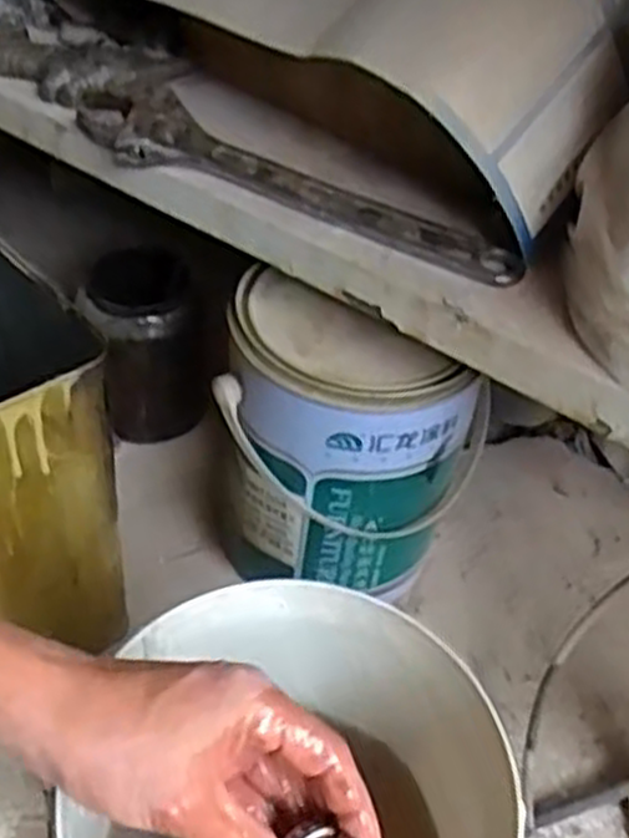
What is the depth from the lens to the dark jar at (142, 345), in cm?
76.7
